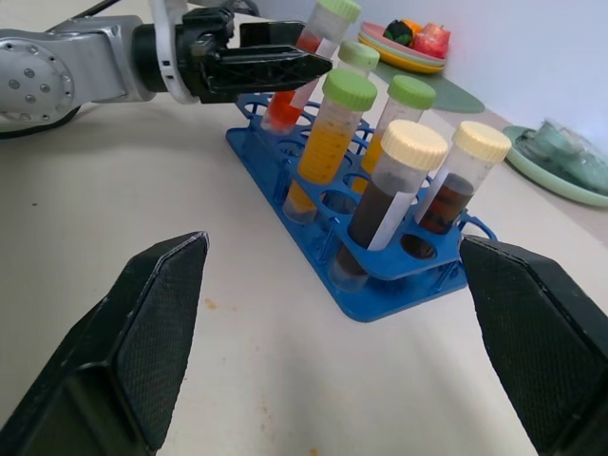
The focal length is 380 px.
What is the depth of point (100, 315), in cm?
6.1
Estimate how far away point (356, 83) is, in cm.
24.5
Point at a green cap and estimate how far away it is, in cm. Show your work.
Location: (347, 87)
Edges: (326, 78), (373, 101)
Size in the image = √((373 − 326)² + (101 − 78)²) = 52 px
True size ≈ 3.4 cm
Depth = focal length × true size ÷ size in the image = 380 × 3.4 ÷ 52 = 24.8 cm
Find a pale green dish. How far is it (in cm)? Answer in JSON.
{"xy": [528, 168], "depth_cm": 50.8}
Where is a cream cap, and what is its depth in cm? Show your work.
Location: (416, 146)
Edges: (386, 130), (443, 159)
Size in the image = √((443 − 386)² + (159 − 130)²) = 64 px
True size ≈ 3.4 cm
Depth = focal length × true size ÷ size in the image = 380 × 3.4 ÷ 64 = 20.2 cm
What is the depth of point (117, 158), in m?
0.31
